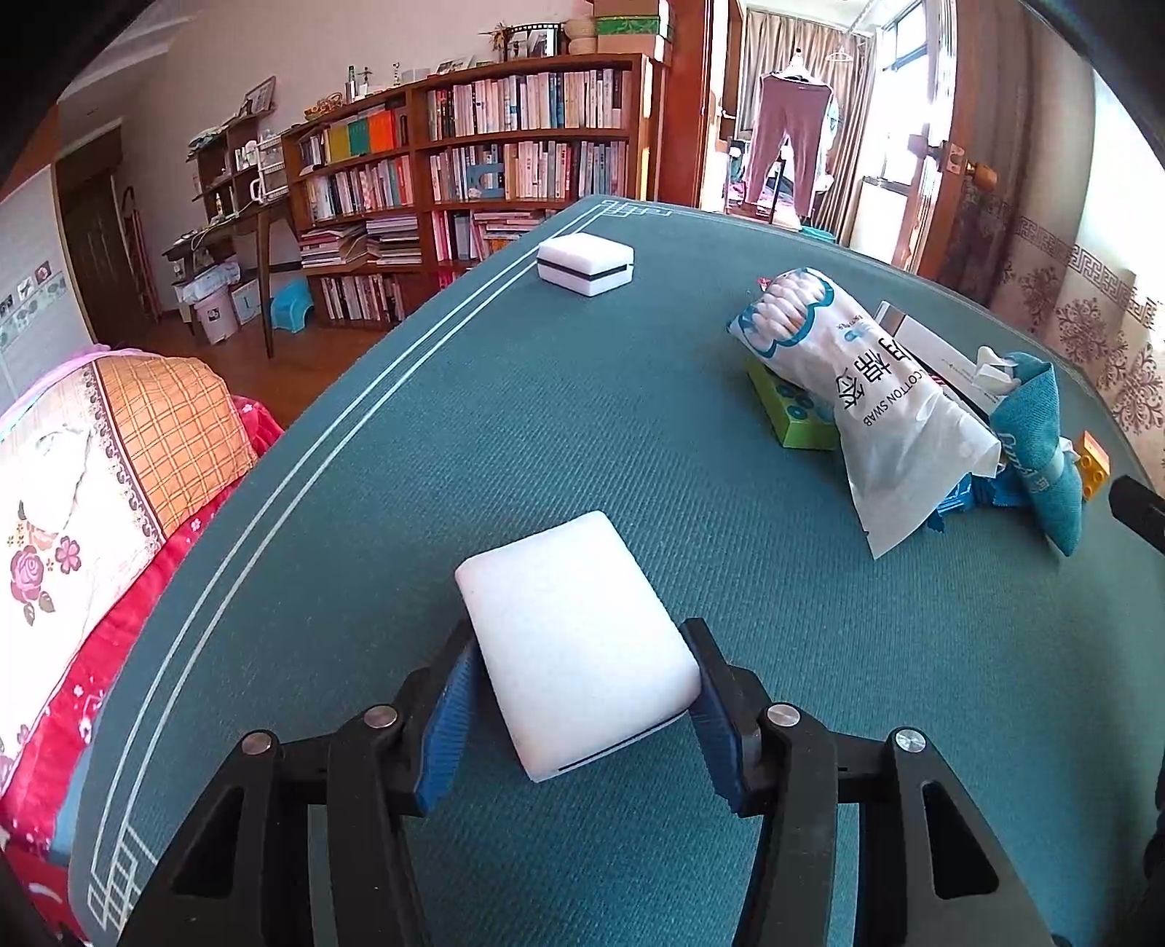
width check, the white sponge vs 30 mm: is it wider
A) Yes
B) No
A)
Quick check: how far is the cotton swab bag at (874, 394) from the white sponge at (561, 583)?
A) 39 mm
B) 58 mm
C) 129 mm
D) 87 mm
C)
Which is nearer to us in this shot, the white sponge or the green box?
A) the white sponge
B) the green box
A)
